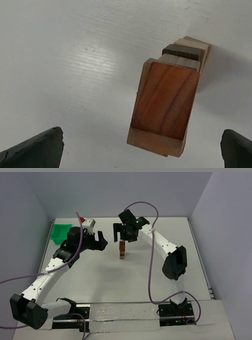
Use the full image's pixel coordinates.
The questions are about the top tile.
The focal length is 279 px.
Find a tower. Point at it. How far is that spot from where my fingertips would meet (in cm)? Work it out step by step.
Where the fingertips would meet: pixel (141, 134), depth: about 14.9 cm
Tower: pixel (162, 109), depth: about 17.7 cm
Ahead = object depth - fingertip depth = 17.7 - 14.9 = 2.8 cm
Right of the fingertips: about 1.3 cm
Down from the fingertips: about -1.3 cm
Straight-line distance = sqrt(ahead^2 + right^2 + down^2) = sqrt(2.8^2 + 1.3^2 + (-1.3)^2) = 3.3 cm
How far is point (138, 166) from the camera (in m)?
0.360
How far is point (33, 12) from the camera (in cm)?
32.8
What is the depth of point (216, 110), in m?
0.306
